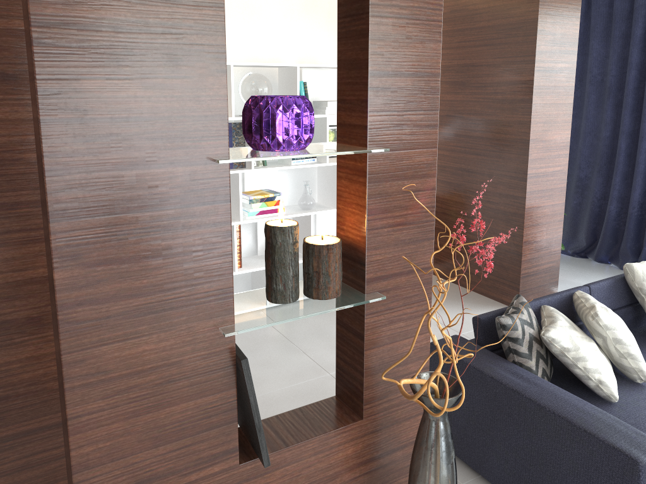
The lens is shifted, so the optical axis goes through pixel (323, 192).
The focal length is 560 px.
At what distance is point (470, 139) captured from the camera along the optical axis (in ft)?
14.6

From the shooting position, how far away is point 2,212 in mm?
1857

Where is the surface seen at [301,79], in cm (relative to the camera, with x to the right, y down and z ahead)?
(-16, -86, 424)

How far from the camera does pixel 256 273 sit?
4203 mm

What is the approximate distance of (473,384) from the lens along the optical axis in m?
2.36

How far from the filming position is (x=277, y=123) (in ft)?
3.16

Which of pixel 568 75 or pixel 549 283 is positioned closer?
pixel 568 75

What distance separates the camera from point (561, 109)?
4.10 m

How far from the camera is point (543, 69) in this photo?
3.92 meters

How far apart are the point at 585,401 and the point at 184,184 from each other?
1.87 metres

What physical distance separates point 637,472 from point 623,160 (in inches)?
153

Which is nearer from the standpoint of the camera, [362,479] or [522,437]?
[362,479]

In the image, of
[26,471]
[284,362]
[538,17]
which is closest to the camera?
[26,471]

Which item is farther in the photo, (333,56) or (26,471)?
(333,56)

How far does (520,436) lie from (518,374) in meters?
0.23

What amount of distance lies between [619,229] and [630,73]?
1.43 m

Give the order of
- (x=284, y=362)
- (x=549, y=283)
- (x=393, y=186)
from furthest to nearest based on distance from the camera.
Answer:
(x=549, y=283) → (x=284, y=362) → (x=393, y=186)

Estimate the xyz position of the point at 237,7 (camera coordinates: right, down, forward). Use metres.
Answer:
(-0.60, -1.30, 3.92)

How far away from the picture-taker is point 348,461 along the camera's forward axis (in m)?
1.15

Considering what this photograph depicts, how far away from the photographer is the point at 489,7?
4.17 meters

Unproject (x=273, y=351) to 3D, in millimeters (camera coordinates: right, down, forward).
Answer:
(-315, 1017, 3547)

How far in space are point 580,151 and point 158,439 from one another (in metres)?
5.33

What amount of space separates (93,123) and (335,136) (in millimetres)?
3720
